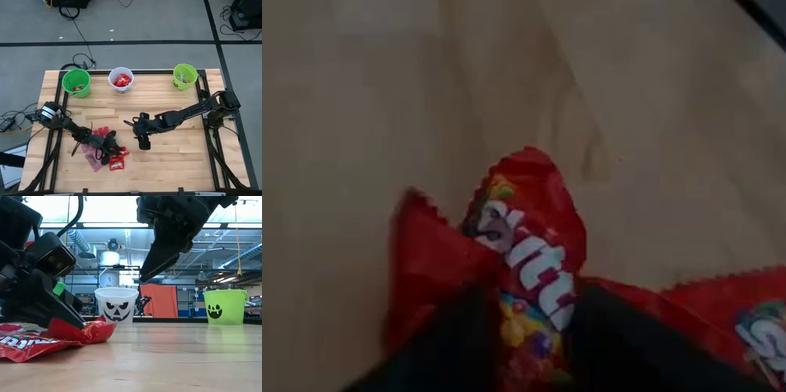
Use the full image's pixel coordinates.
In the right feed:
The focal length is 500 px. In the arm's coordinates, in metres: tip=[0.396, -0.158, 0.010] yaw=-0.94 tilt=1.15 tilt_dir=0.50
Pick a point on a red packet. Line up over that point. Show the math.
Red packet: pixel (524, 255)
Going straight down, the gripper lands at: (537, 309)
Error right in the picture ≈ -0.006 m
Error up in the picture ≈ 0.006 m
Picture right, in the arm's axes = (cos(yaw), sin(yaw)) = (cos(-0.94), sin(-0.94)) = (0.590, -0.808)
Picture up, in the arm's axes = (-sin(yaw), cos(yaw)) = (0.808, 0.590)
Move = error right × picture right + error up × picture up = -0.006 × (0.590, -0.808) + 0.006 × (0.808, 0.590) = (0.001, 0.008) m
New position = tip + move = (0.396, -0.158) + (0.001, 0.008) = (0.397, -0.150) m
Distance to move = √(0.001² + 0.008²) = 0.008 m
Lined up already (within 0.02 m)? 0.008 < 0.02, so yes
